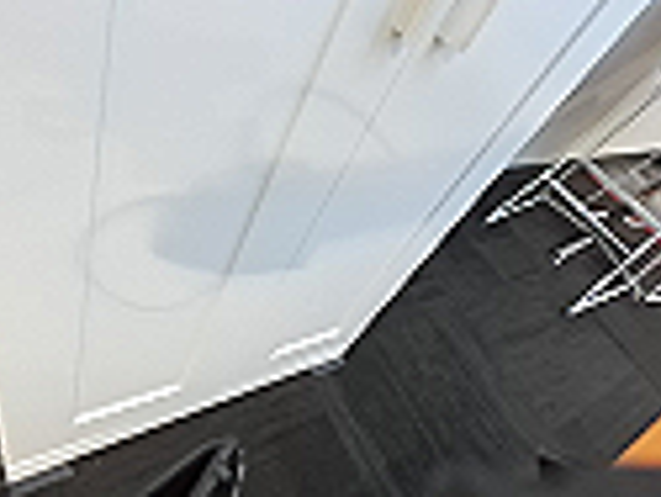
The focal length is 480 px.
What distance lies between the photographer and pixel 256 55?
0.40m

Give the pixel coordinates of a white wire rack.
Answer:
(637, 224)

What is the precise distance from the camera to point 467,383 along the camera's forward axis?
1.42 m

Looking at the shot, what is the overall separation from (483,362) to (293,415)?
678 millimetres

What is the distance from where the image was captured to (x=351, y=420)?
3.899 ft

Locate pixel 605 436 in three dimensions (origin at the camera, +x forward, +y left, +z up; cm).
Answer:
(149.4, -83.9, -57.6)

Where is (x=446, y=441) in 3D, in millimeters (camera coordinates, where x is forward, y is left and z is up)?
(1259, -305, -510)

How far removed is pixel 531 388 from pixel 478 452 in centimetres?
34.0

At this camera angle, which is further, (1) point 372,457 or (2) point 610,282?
(2) point 610,282

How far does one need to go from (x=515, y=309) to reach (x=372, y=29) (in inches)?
58.76

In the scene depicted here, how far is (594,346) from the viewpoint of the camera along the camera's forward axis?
1.77m

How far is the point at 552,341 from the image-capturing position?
1.70 metres

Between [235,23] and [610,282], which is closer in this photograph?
[235,23]

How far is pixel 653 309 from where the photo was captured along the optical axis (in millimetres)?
2102

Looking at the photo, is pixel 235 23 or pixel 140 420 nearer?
pixel 235 23

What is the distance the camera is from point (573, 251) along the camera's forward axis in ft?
7.07

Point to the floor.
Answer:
(478, 383)

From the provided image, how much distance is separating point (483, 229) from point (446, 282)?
433mm

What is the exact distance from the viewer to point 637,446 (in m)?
1.52
